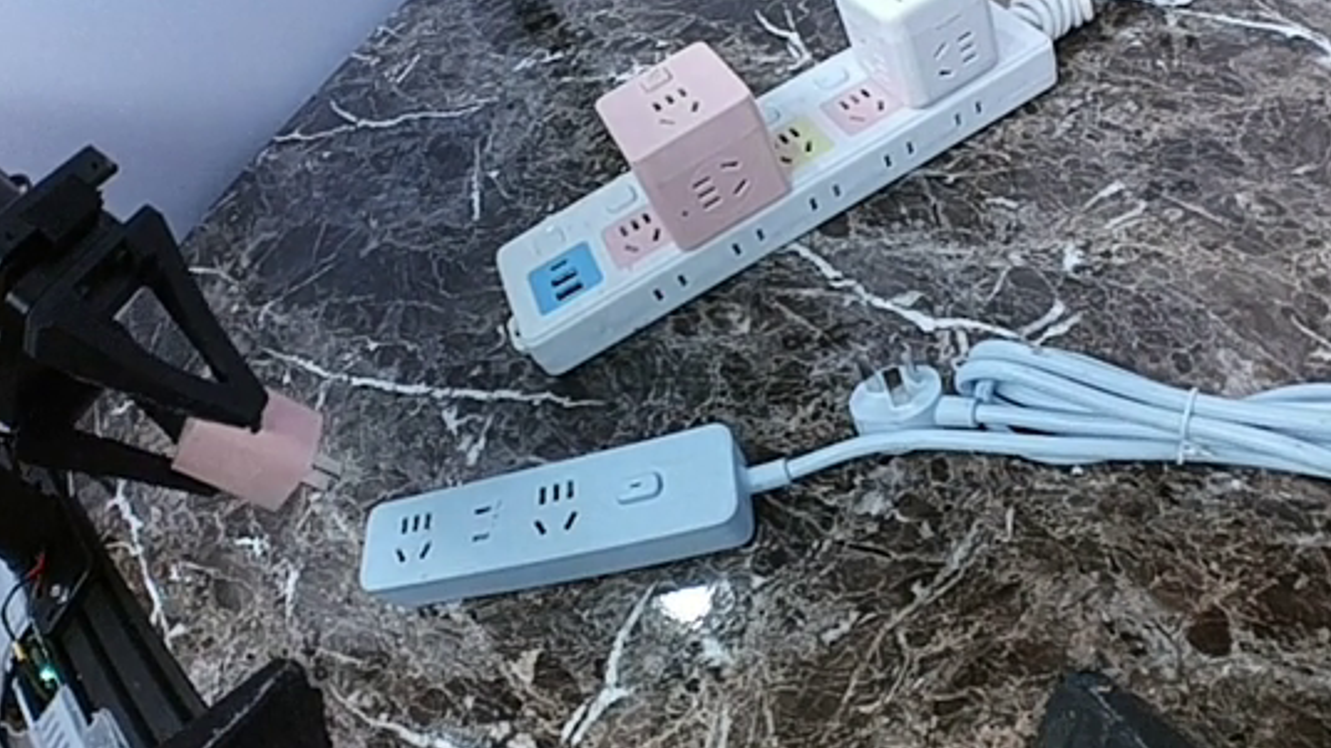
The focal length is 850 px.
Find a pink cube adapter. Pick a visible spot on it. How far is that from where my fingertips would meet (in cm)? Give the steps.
Where the fingertips would meet: pixel (684, 725), depth ≈ 9.4 cm
Pink cube adapter: pixel (689, 142), depth ≈ 34.9 cm
Ahead = object depth - fingertip depth = 34.9 - 9.4 = 25.5 cm
Right of the fingertips ≈ 0.3 cm
Down from the fingertips ≈ -11.4 cm
Straight-line distance = sqrt(ahead^2 + right^2 + down^2) = sqrt(25.5^2 + 0.3^2 + (-11.4)^2) = 27.9 cm
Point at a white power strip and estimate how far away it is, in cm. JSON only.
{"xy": [780, 205], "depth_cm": 38.7}
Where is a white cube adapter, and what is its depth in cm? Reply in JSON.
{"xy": [912, 13], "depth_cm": 34.6}
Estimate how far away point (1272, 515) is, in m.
0.240
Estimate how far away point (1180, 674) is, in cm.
22.3
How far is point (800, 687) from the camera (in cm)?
27.3
